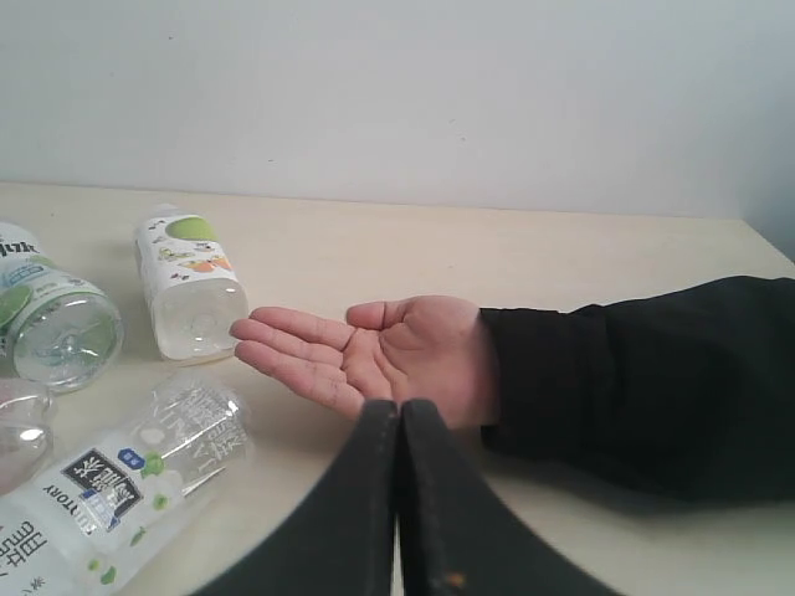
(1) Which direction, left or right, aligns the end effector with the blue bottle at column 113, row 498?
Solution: left
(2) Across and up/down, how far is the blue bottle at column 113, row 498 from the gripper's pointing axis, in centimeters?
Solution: left: 12.0 cm and down: 11.1 cm
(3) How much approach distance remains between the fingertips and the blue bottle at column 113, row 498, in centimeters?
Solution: approx. 11.6 cm
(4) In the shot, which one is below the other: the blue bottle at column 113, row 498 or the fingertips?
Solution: the blue bottle at column 113, row 498
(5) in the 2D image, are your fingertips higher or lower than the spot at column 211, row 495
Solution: higher
